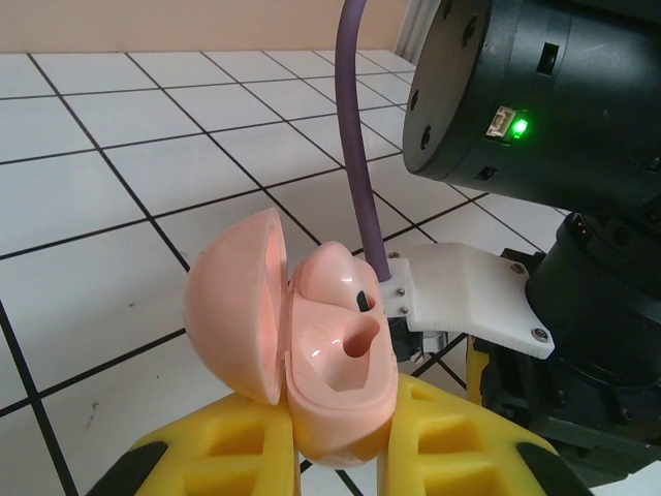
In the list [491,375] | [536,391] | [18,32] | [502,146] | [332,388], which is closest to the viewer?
[332,388]

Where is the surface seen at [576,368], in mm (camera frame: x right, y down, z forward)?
(91, 43, 149)

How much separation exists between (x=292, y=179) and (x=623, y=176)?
0.999 ft

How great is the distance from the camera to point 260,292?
0.214 ft

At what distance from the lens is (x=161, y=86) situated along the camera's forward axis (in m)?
0.452

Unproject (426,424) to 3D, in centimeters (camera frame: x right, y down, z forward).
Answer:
(1.6, 2.9, 6.8)

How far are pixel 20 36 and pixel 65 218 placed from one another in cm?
28.5

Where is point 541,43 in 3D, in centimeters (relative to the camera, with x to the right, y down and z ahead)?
(4.5, -4.4, 8.6)

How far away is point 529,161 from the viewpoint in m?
0.099

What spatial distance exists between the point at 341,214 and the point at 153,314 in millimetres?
179

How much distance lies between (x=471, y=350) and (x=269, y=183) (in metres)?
0.228

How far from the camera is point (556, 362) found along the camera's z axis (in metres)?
0.151

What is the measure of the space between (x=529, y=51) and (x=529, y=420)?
116 millimetres

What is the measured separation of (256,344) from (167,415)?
0.553 feet

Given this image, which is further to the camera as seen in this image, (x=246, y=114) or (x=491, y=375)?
(x=246, y=114)

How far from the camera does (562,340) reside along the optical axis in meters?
0.150

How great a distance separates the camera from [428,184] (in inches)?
17.19

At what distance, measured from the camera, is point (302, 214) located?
1.131 feet

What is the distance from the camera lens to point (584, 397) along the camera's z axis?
0.462 feet

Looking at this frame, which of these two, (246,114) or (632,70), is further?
(246,114)

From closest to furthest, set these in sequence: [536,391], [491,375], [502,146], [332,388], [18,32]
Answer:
[332,388], [502,146], [536,391], [491,375], [18,32]

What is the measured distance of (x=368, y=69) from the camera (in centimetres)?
67.6

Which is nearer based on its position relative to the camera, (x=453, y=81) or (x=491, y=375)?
(x=453, y=81)
